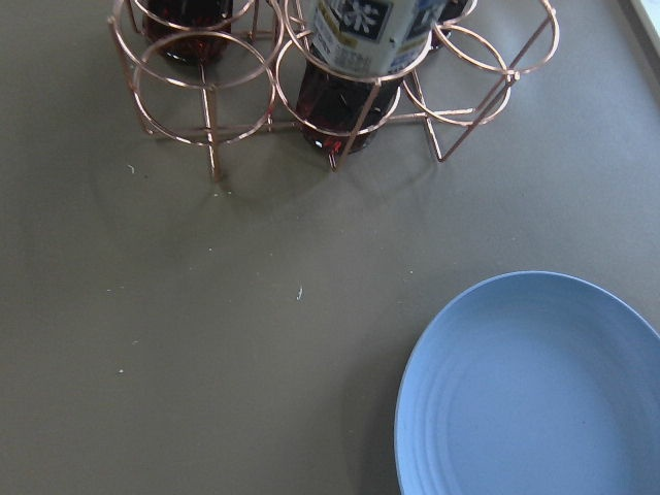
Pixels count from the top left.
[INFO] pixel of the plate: (x=536, y=403)
